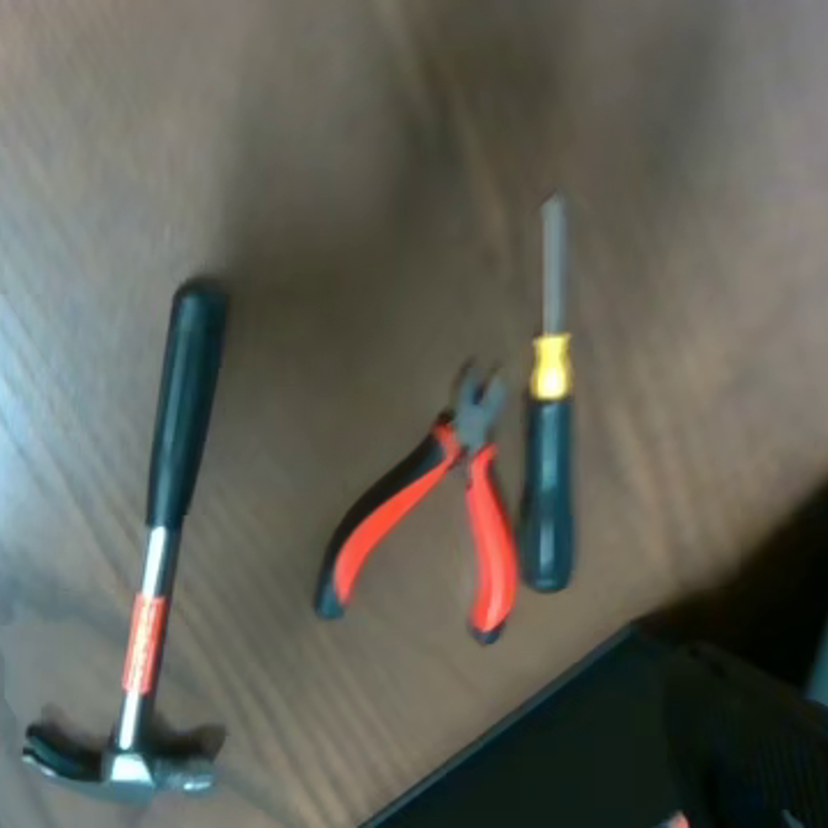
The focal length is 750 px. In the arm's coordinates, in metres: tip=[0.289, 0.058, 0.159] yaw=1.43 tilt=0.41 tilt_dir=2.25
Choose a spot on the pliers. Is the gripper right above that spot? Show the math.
Pliers: at (461, 440)
Going straight down, the gripper lands at: (164, 442)
Error right in the image ≈ 0.111 m
Error up in the image ≈ -0.004 m
Image right, in the arm's axes = (cos(yaw), sin(yaw)) = (cos(1.43), sin(1.43)) = (0.140, 0.990)
Image up, in the arm's axes = (-sin(yaw), cos(yaw)) = (-0.990, 0.140)
Move = error right * image right + error up * image up = 0.111 * (0.140, 0.990) + (-0.004) * (-0.990, 0.140) = (0.020, 0.109) m
New position = tip + move = (0.289, 0.058) + (0.020, 0.109) = (0.309, 0.167) m
Distance to move = sqrt(0.020^2 + 0.109^2) = 0.111 m
Lined up (within 0.02 m)? 0.111 >= 0.02, so no
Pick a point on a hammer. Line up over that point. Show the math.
Hammer: at (143, 762)
Going straight down, the gripper lands at: (164, 442)
Error right in the image ≈ -0.009 m
Error up in the image ≈ -0.112 m
Image right, in the arm's axes = (cos(yaw), sin(yaw)) = (cos(1.43), sin(1.43)) = (0.140, 0.990)
Image up, in the arm's axes = (-sin(yaw), cos(yaw)) = (-0.990, 0.140)
Move = error right * image right + error up * image up = -0.009 * (0.140, 0.990) + (-0.112) * (-0.990, 0.140) = (0.110, -0.025) m
New position = tip + move = (0.289, 0.058) + (0.110, -0.025) = (0.399, 0.033) m
Distance to move = sqrt(0.110^2 + (-0.025)^2) = 0.113 m
Already lined up (within 0.02 m)? 0.113 >= 0.02, so no
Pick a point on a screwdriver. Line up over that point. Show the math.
Screwdriver: at (546, 514)
Going straight down, the gripper lands at: (164, 442)
Error right in the image ≈ 0.142 m
Error up in the image ≈ -0.031 m
Image right, in the arm's axes = (cos(yaw), sin(yaw)) = (cos(1.43), sin(1.43)) = (0.140, 0.990)
Image up, in the arm's axes = (-sin(yaw), cos(yaw)) = (-0.990, 0.140)
Move = error right * image right + error up * image up = 0.142 * (0.140, 0.990) + (-0.031) * (-0.990, 0.140) = (0.051, 0.136) m
New position = tip + move = (0.289, 0.058) + (0.051, 0.136) = (0.340, 0.194) m
Distance to move = sqrt(0.051^2 + 0.136^2) = 0.145 m
Already lined up (within 0.02 m)? 0.145 >= 0.02, so no
